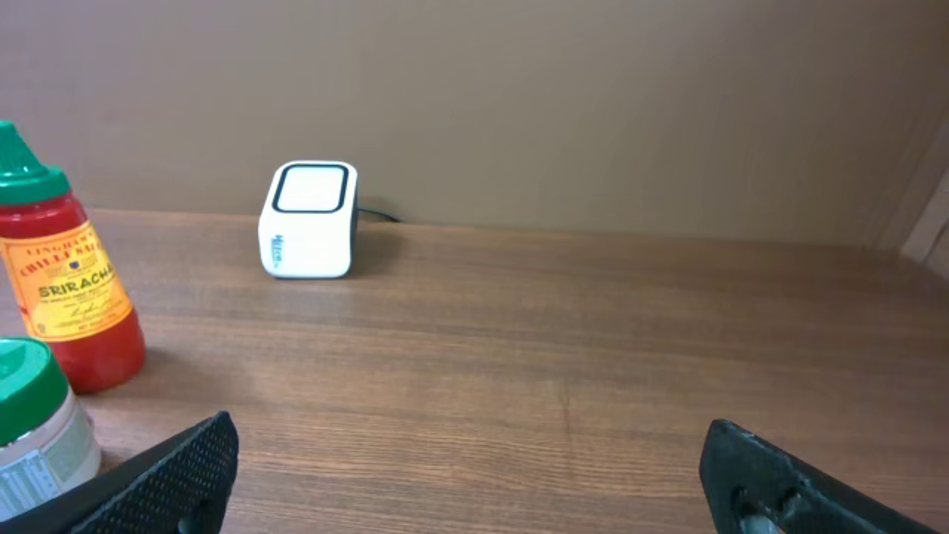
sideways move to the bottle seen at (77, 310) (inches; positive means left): 10
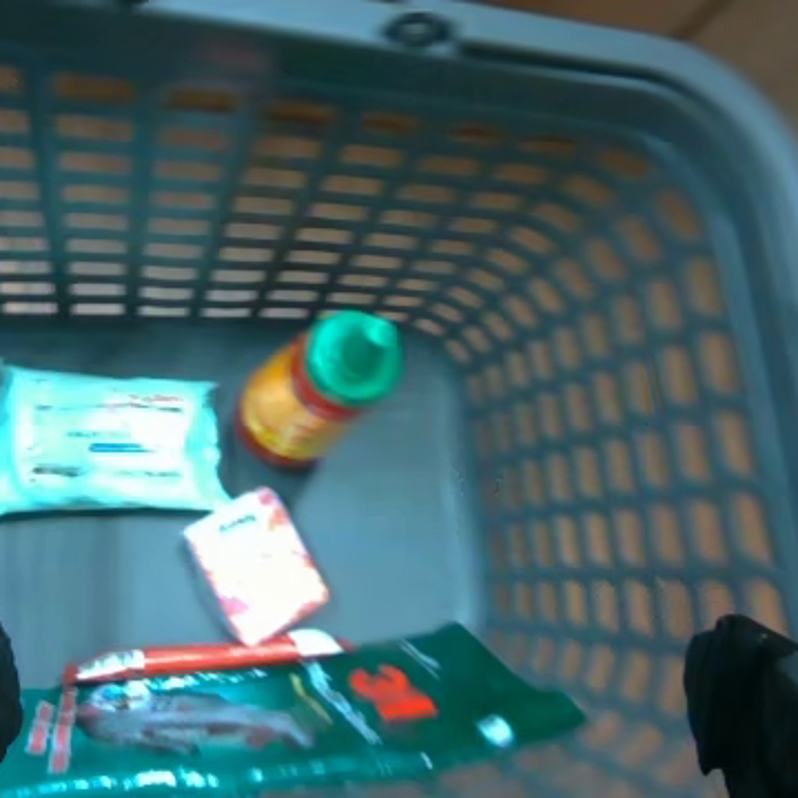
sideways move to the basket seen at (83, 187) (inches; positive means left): 5
